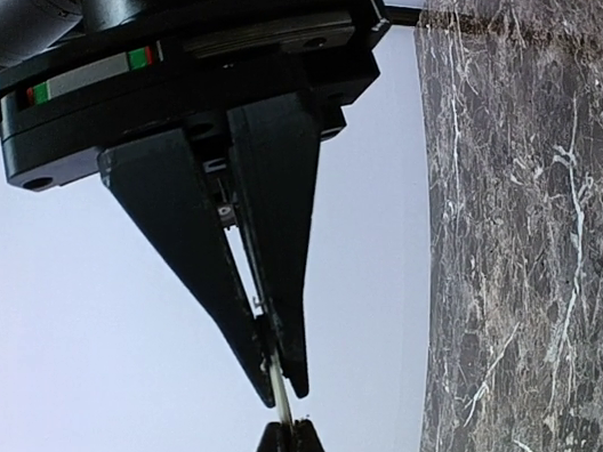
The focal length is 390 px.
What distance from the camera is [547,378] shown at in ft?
0.81

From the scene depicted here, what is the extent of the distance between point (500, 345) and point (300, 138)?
0.35 m

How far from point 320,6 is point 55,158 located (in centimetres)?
6.8

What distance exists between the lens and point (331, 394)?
598 mm

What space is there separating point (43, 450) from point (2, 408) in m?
0.13

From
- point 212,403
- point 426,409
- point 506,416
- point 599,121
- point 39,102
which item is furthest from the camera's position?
point 212,403

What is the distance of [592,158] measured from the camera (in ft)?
0.69

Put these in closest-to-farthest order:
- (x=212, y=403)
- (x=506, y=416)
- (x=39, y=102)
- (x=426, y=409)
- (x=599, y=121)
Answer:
(x=39, y=102), (x=599, y=121), (x=506, y=416), (x=426, y=409), (x=212, y=403)

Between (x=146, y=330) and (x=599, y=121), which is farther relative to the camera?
(x=146, y=330)

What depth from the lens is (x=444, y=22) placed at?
0.49m

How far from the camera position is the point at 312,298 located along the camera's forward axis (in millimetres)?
628

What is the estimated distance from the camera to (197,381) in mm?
613

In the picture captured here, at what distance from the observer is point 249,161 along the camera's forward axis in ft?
0.27

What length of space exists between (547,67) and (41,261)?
2.763 feet

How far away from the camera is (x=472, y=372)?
395 millimetres

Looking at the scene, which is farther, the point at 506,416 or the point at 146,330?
the point at 146,330

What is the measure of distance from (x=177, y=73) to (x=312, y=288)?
0.57 meters

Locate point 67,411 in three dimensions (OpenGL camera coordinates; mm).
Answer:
(-447, -360, -604)

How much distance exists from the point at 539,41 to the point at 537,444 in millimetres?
325

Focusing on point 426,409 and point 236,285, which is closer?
point 236,285

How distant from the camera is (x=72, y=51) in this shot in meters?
0.07

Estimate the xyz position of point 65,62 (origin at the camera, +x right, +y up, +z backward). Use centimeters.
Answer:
(-5.0, 3.6, -6.8)

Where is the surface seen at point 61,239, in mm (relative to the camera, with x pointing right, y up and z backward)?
(-468, -25, -665)
